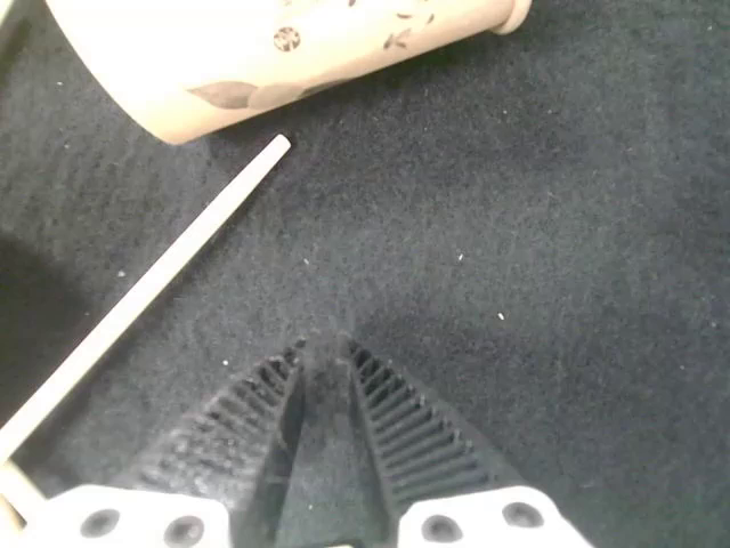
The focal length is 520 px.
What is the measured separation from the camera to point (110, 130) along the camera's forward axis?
154mm

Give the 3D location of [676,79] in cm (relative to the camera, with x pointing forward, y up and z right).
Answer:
(14.3, 5.2, 8.8)

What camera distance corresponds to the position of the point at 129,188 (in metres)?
0.152

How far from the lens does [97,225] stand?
0.152 meters

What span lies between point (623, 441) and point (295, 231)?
0.104m

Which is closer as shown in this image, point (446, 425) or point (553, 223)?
point (446, 425)

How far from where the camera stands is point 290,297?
147 millimetres

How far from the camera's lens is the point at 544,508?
3.06 inches

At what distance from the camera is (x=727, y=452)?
0.132 meters

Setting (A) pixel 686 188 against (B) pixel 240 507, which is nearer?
(B) pixel 240 507

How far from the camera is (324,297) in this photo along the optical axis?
14.6 cm

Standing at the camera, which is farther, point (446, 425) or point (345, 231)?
point (345, 231)

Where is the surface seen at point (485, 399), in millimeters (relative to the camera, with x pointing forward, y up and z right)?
(137, -35, 34)

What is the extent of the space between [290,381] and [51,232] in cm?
9.2

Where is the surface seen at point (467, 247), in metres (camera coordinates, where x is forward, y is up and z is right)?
(0.144, 0.005, 0.030)

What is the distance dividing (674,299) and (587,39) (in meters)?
0.075

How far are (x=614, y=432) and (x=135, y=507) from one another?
0.116 meters

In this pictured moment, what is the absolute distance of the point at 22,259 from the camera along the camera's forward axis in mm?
153

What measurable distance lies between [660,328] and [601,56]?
0.076 metres

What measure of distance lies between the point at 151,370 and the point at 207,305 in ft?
0.079

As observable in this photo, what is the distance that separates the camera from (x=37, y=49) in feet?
0.516
